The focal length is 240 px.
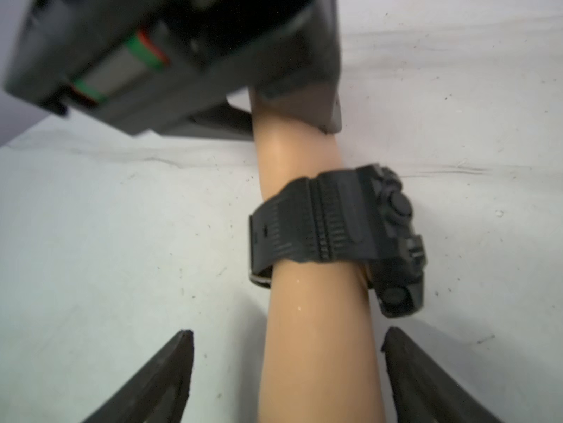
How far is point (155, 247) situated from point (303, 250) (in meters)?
0.136

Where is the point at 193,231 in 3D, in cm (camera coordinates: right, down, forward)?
(-6.3, 1.3, 17.1)

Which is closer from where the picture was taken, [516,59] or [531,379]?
[531,379]

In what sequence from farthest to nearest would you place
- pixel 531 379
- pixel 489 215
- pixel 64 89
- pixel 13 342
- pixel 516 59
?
pixel 516 59 → pixel 13 342 → pixel 489 215 → pixel 531 379 → pixel 64 89

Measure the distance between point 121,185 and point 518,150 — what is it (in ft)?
0.999

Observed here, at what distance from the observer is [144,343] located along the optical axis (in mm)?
138

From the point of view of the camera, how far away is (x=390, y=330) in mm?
91

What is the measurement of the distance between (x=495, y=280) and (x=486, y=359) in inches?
1.40

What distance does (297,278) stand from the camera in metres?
0.078

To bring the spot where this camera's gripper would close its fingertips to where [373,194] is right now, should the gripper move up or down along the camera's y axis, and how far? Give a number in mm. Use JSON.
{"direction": "up", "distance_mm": 54}

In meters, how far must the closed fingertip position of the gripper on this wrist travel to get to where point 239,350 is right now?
0.042

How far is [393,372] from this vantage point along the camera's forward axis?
8.9cm

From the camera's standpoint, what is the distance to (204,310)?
14.0cm

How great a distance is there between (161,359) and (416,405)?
0.274 feet

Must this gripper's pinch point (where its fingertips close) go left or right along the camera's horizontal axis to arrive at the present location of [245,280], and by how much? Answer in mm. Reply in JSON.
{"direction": "left", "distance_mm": 25}

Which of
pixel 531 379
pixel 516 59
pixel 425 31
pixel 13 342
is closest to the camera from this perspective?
pixel 531 379

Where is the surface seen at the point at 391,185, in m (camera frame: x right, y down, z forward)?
(0.036, -0.008, 0.077)

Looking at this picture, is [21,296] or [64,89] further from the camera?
[21,296]

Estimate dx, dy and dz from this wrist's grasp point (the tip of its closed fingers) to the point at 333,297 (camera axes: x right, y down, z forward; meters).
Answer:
(0.014, -0.024, -0.021)

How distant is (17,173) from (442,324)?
0.407 m

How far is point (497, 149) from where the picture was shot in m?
0.151

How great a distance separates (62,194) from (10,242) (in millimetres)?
51

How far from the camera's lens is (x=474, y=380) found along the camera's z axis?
0.326ft

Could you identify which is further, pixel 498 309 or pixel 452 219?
pixel 452 219

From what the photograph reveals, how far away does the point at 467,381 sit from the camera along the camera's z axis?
0.100 m

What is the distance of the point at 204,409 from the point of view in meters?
0.116

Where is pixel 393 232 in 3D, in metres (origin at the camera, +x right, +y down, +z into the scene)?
(0.035, 0.006, 0.073)
